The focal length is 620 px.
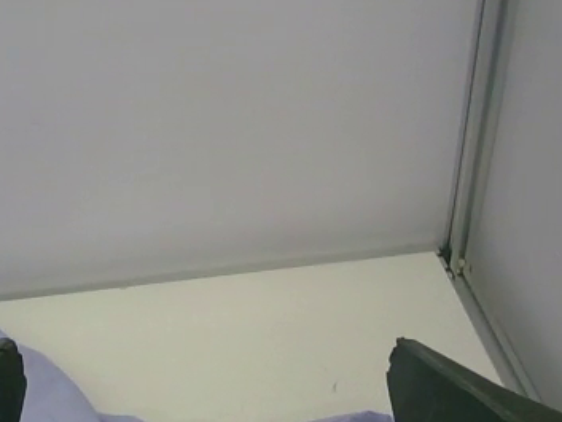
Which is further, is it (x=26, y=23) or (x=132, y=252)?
(x=132, y=252)

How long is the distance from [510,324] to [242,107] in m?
0.38

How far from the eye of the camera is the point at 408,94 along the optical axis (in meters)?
0.73

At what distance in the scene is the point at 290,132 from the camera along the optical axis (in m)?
0.74

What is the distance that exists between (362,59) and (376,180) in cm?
15.5

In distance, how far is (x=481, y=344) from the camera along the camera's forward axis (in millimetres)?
671

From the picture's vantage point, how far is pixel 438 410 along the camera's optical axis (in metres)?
0.12

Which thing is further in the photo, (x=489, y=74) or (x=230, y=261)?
(x=230, y=261)

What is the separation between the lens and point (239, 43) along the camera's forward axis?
2.213ft

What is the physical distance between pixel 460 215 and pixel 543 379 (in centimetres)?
24.9

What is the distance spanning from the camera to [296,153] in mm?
754

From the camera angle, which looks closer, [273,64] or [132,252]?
[273,64]

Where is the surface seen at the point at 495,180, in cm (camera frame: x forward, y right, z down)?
(72.8, 23.8, -3.2)

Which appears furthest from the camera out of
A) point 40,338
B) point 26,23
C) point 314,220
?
point 314,220

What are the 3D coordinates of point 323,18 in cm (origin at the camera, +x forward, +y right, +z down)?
(67.4, 4.2, -19.7)

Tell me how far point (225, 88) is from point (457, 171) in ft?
1.00

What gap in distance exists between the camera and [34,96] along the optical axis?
26.39 inches

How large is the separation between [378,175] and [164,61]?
29.2cm

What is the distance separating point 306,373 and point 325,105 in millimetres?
300

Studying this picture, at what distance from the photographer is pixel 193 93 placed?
0.69 m

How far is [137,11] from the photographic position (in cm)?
64.2

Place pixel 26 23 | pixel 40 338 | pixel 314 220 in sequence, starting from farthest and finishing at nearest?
pixel 314 220 > pixel 40 338 > pixel 26 23

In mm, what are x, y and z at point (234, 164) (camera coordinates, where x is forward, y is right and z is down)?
(750, -57, -54)
